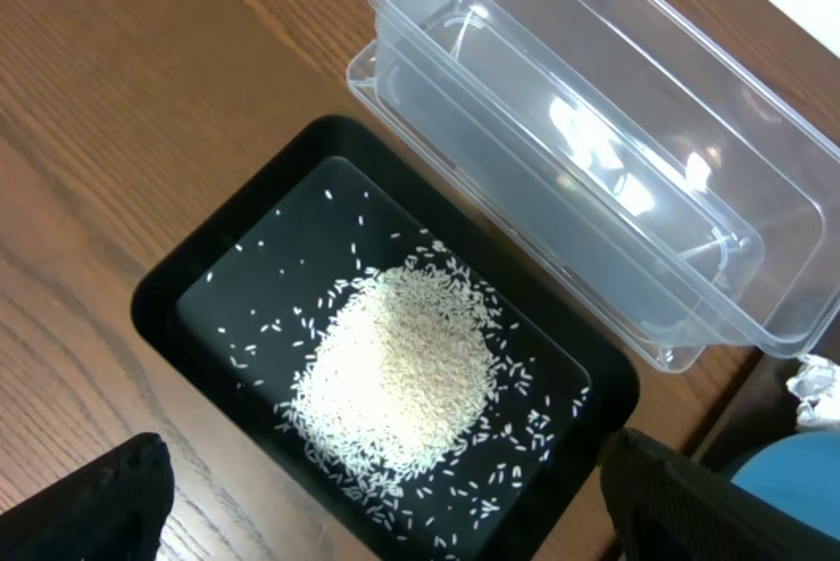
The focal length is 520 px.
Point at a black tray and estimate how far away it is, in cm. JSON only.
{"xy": [296, 210], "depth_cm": 35.7}
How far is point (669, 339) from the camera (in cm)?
34.2
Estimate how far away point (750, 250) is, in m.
0.376
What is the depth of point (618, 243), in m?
0.295
